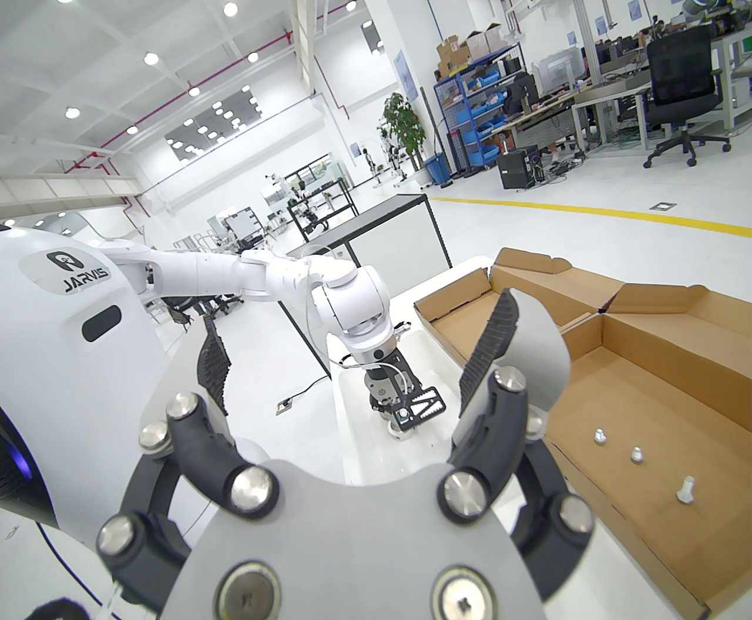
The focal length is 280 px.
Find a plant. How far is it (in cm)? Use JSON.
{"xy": [403, 121], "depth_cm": 477.8}
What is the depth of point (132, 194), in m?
6.031
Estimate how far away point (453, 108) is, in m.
4.630
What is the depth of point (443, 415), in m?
0.491
